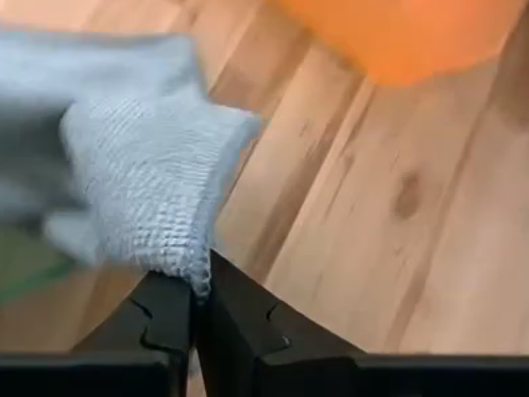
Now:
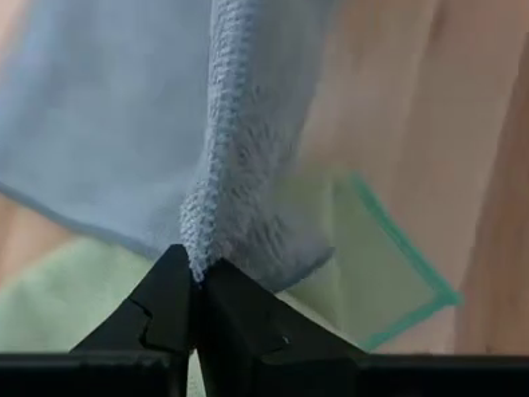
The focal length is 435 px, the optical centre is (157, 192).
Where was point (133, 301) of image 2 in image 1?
on the gripper
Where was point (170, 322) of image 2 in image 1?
on the gripper
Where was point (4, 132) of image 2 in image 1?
out of view
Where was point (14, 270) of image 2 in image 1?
out of view
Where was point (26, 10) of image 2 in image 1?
out of view
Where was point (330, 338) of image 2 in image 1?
on the gripper
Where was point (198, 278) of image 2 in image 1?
on the gripper
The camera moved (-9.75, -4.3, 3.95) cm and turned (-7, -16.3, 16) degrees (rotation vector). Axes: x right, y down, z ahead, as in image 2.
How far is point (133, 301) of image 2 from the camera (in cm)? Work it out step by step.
Match in image 1: it moves with the camera, so can't triangulate
Depth by eye ≈ 7.4 cm
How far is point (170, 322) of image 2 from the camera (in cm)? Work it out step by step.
Match in image 1: it moves with the camera, so can't triangulate
Depth by eye ≈ 6.6 cm
